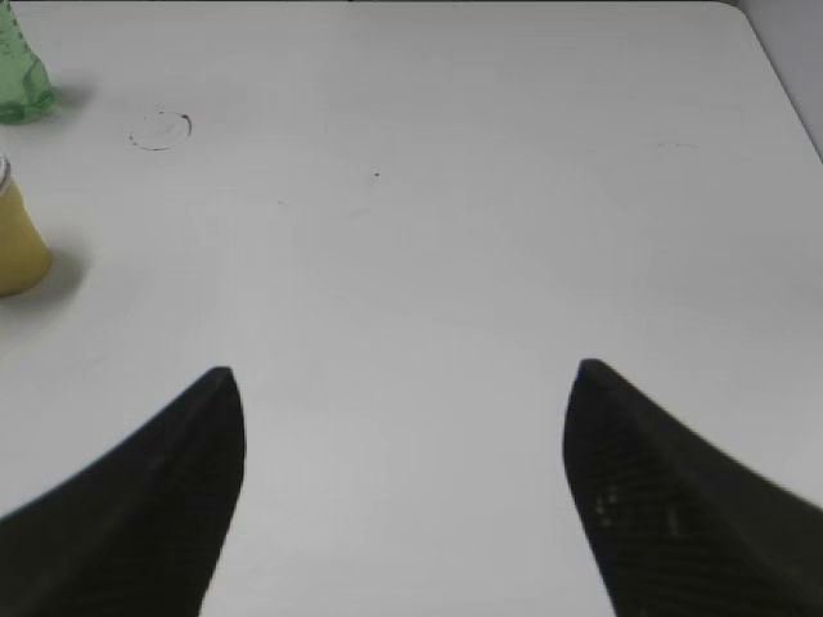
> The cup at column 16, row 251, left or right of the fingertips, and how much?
0.245 m left
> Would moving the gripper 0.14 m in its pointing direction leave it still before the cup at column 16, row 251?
Yes
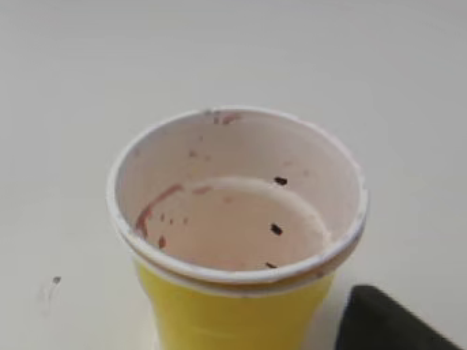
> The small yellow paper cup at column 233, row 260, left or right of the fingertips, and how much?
0.034 m right
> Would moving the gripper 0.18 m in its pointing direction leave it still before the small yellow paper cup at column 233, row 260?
No
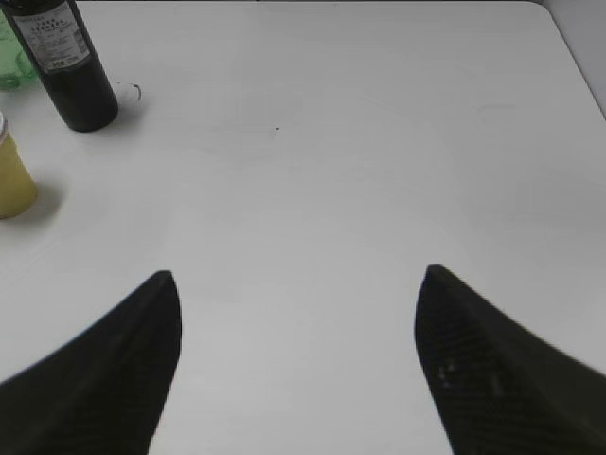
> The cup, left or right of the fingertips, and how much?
0.243 m left
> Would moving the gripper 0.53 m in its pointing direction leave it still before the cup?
No
